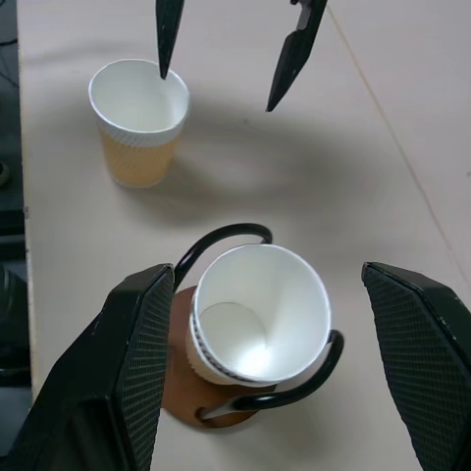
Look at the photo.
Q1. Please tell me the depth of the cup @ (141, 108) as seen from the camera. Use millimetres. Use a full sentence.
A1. Relative to the camera, the cup @ (141, 108) sits at a depth of 321mm.

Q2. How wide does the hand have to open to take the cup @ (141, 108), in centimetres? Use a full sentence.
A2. The physical width of the cup @ (141, 108) comes out to 6.7cm.

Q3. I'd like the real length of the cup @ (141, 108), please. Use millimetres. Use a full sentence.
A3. The actual length of the cup @ (141, 108) is close to 98mm.

